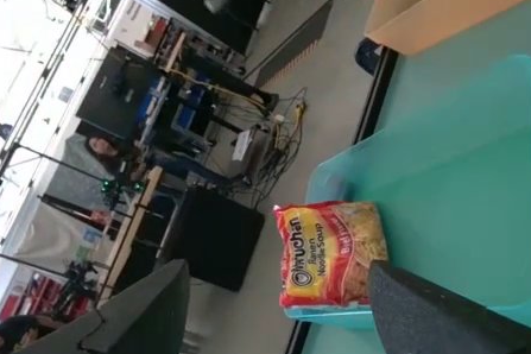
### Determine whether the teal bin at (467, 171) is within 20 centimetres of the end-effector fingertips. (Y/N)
N.

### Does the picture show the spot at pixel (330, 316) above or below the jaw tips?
Below.

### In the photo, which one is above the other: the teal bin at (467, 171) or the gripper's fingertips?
The teal bin at (467, 171).

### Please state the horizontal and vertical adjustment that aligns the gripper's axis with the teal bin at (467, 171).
Right by 19.5 centimetres / down by 3.2 centimetres.

